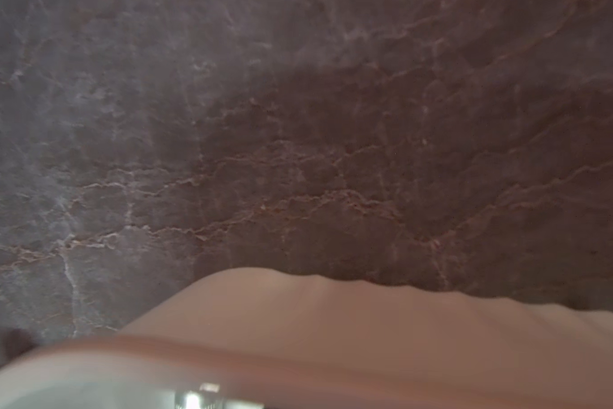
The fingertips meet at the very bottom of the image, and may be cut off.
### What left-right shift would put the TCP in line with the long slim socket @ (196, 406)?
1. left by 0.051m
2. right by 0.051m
1. left by 0.051m

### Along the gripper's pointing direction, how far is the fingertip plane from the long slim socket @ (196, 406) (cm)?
0.6cm

